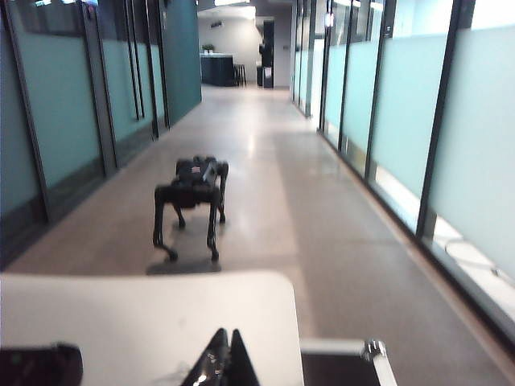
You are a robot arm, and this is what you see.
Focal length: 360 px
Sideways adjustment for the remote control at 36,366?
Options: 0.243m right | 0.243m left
0.243m left
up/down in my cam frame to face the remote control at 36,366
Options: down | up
down
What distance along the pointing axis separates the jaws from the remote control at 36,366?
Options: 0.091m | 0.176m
0.176m
